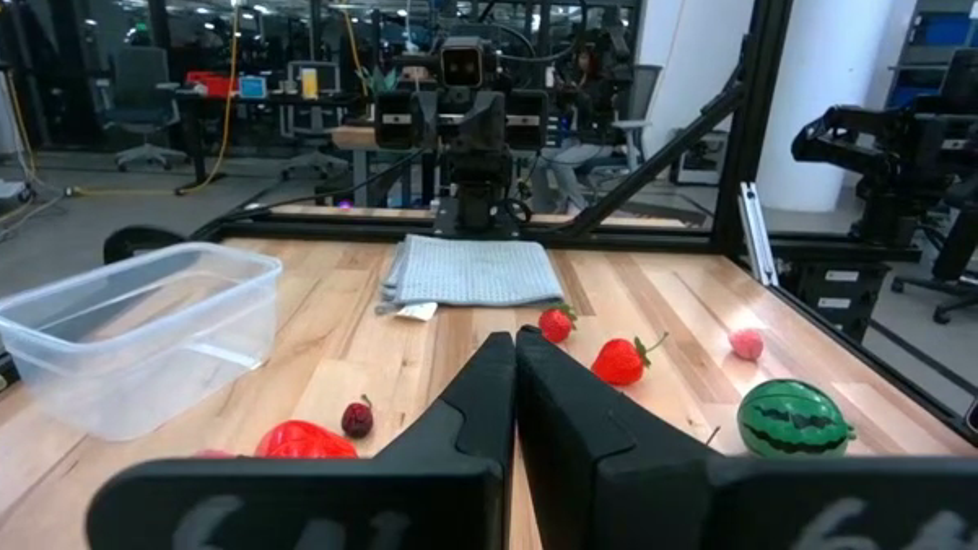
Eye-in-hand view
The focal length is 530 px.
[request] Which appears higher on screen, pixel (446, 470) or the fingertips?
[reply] In the picture, the fingertips appear higher than pixel (446, 470).
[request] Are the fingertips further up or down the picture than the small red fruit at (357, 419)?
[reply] The fingertips are further up in the picture.
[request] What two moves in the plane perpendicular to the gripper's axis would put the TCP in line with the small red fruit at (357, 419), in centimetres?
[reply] It's 8.5 centimetres left and 17.4 centimetres down.
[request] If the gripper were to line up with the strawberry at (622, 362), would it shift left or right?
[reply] For the strawberry at (622, 362), it's right.
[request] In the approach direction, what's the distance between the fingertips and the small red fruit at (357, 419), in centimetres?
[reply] It's 21.5 centimetres.
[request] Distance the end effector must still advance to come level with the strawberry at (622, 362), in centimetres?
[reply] 28.3 centimetres forward.
